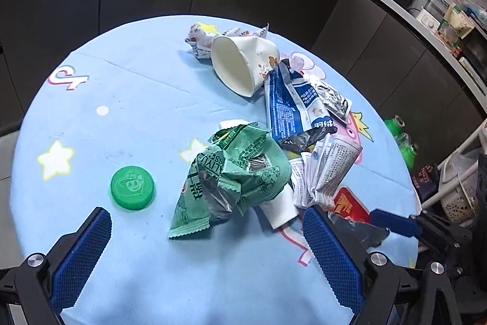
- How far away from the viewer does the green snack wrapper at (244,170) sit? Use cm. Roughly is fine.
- ~15cm
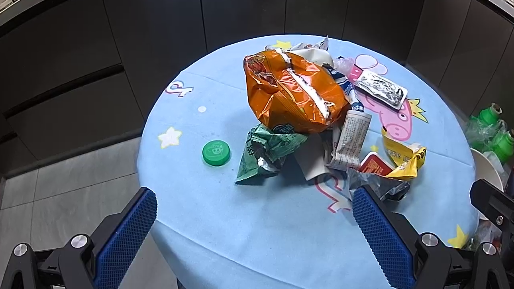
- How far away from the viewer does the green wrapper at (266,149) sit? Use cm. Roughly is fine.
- ~26cm
